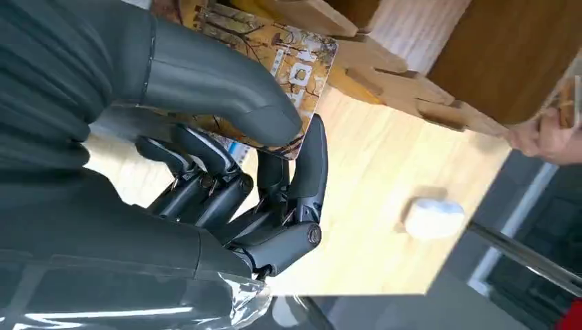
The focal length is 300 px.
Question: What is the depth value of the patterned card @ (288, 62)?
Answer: ~0.125 m

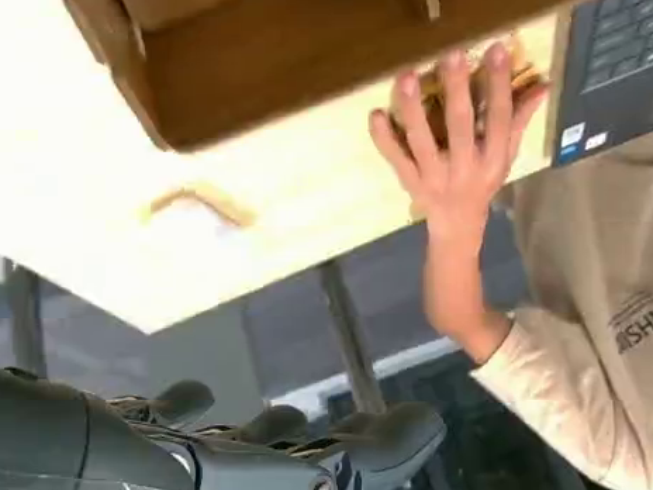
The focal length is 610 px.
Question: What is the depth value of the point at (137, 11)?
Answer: ~0.226 m

